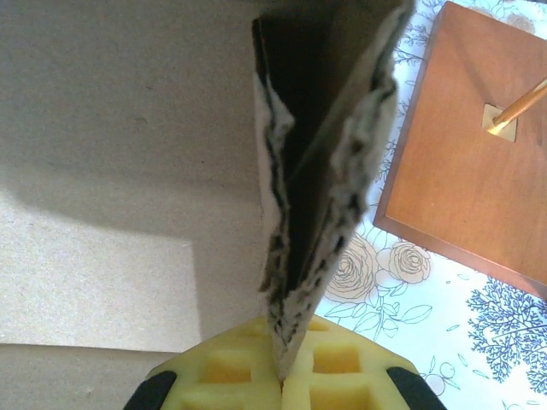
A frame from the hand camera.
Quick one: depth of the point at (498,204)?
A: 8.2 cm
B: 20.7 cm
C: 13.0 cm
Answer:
B: 20.7 cm
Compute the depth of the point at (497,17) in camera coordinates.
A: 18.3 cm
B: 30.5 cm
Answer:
B: 30.5 cm
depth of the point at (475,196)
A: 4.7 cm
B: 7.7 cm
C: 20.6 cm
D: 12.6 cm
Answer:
C: 20.6 cm
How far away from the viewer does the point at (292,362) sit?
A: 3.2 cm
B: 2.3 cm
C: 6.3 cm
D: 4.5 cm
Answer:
C: 6.3 cm
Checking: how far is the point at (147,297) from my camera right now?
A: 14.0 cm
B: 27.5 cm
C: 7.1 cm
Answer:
A: 14.0 cm
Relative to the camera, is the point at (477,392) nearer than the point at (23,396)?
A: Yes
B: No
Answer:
B: No
